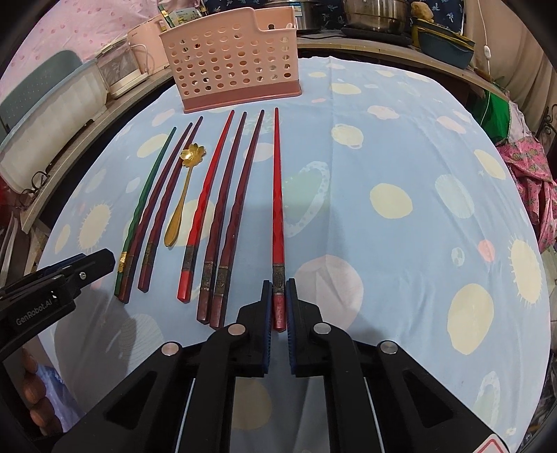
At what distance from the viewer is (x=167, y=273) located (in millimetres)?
141

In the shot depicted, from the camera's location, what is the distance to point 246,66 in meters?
0.224

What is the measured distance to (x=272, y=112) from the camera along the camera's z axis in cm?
23.6

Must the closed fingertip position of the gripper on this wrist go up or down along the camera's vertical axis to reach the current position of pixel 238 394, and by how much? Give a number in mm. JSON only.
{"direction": "down", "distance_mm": 53}

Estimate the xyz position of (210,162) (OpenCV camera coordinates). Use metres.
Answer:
(-0.069, -0.072, 0.199)

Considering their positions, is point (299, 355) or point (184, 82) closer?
point (299, 355)

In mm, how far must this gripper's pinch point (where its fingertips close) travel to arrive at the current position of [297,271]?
16

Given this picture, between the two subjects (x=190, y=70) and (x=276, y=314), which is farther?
(x=190, y=70)

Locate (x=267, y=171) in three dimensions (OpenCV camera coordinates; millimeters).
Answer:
(-11, -54, 180)

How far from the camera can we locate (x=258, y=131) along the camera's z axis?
0.700 feet

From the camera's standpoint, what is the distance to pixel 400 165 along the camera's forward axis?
0.541 ft

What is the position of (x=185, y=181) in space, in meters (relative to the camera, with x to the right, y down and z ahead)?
(-0.091, -0.052, 0.191)

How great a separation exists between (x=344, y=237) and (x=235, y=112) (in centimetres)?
22.3

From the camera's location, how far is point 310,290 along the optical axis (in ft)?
0.404

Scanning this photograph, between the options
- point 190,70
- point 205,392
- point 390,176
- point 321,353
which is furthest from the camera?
point 190,70

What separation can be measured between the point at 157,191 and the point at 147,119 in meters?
0.247

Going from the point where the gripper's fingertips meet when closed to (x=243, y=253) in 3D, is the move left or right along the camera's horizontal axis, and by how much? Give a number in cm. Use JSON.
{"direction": "left", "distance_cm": 2.5}

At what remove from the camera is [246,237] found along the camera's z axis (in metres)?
0.148

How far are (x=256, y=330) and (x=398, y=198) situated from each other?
0.139 meters

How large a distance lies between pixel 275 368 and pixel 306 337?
0.167 feet

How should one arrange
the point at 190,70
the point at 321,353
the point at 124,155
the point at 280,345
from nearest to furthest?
the point at 321,353 < the point at 280,345 < the point at 190,70 < the point at 124,155

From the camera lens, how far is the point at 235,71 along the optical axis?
0.752 ft

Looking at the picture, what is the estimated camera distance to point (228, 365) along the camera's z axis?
5.4cm

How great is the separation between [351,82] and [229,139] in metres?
0.242

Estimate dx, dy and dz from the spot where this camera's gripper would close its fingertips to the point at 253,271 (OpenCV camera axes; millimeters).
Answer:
(-18, -13, 5)

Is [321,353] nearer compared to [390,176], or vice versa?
[321,353]

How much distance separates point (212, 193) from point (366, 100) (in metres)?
0.239
